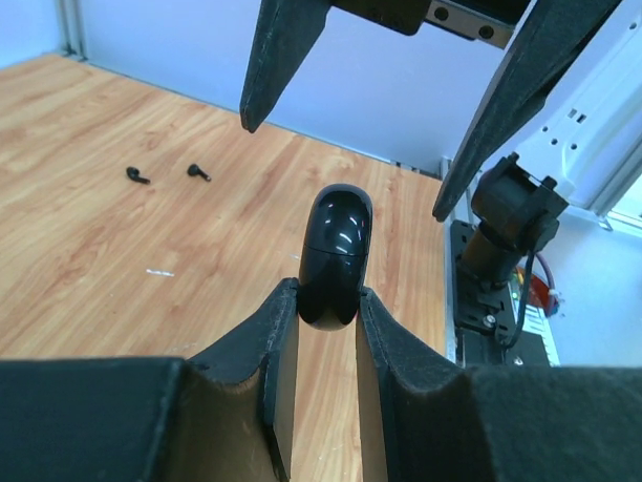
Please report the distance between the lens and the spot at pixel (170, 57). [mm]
~763 millimetres
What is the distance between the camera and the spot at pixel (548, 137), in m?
~0.401 metres
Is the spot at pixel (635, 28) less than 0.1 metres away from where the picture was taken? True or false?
false
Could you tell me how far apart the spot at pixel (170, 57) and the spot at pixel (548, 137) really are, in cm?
~66.7 centimetres
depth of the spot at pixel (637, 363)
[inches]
~18.1 inches
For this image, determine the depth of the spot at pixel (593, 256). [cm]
~61.9 centimetres
